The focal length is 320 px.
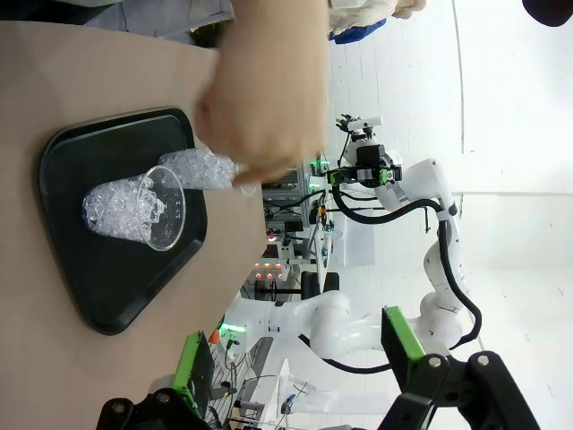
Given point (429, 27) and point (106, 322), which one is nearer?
point (106, 322)

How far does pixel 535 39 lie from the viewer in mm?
2719

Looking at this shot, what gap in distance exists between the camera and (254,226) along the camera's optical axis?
0.94 metres

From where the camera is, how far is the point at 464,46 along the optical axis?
3.12 m

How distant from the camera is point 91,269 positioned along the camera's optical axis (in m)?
0.34

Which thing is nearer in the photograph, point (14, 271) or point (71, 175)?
point (14, 271)

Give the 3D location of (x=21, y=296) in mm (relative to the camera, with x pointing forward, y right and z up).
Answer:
(239, -273, -65)

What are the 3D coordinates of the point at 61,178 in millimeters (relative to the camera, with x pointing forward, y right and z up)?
(293, -258, 60)

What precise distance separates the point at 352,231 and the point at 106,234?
2.58 meters

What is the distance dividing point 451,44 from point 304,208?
2858 millimetres

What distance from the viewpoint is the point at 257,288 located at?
369.0 centimetres

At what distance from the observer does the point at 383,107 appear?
3.78m

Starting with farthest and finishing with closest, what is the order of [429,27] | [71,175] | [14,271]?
[429,27] → [71,175] → [14,271]

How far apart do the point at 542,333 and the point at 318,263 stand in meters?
2.55

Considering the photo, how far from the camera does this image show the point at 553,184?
3469 mm

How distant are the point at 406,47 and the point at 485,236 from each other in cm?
275.3

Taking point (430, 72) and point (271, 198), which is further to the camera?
point (430, 72)

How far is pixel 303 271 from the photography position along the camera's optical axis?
3.89 meters

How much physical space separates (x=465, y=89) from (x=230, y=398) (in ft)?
13.36

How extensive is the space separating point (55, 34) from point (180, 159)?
26.7 cm

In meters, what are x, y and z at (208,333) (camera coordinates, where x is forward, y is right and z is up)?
(0.657, -0.183, -0.218)

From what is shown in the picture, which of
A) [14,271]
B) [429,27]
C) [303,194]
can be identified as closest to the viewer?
[14,271]

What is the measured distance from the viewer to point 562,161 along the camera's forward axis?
10.775ft
